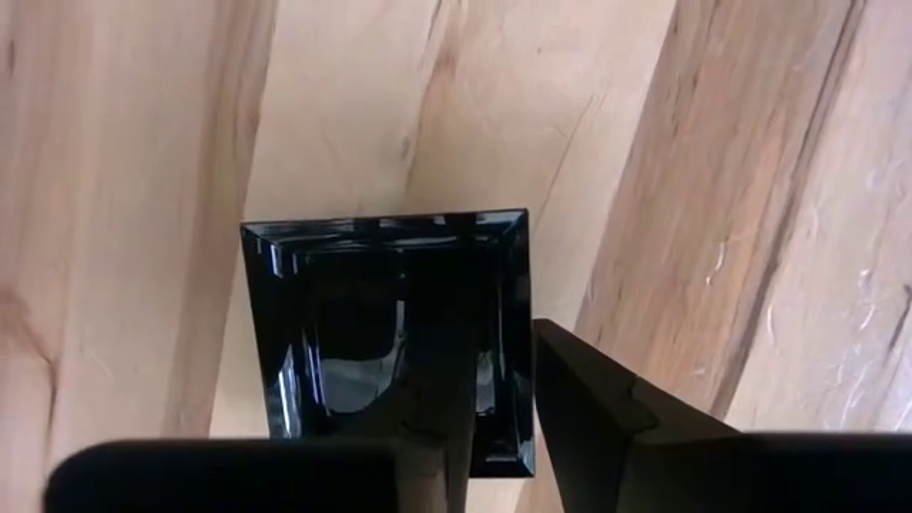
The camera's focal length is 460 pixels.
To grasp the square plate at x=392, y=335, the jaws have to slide left.
